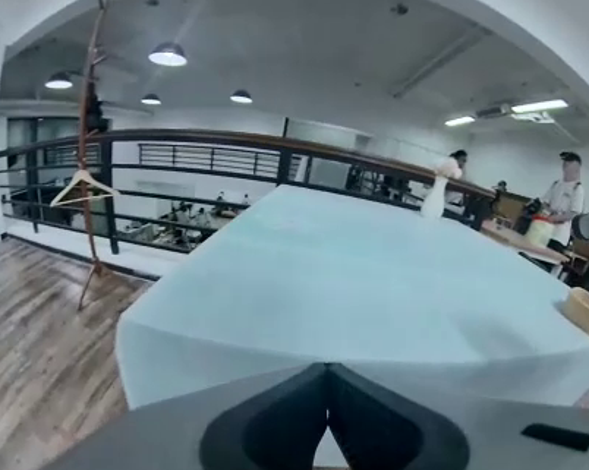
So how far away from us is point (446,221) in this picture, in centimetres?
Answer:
Approx. 94.3 cm.
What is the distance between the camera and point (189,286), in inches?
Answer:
Approx. 9.0 in.
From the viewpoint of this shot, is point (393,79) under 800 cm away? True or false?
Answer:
True.
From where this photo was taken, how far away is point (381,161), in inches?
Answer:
Approx. 44.1 in.
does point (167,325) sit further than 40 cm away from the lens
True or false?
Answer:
False.
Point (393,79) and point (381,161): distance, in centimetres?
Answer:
Approx. 527.6 cm.
